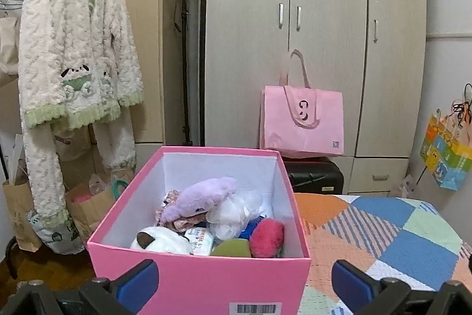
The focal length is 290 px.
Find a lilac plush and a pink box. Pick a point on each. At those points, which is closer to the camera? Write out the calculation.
Lilac plush: pixel (196, 199), depth ≈ 37.8 cm
Pink box: pixel (198, 291), depth ≈ 25.5 cm
Compare the depths: 25.5 < 37.8
Closer: pink box
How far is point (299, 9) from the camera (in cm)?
97.7
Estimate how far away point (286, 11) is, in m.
0.978
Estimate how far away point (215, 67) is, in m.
1.062
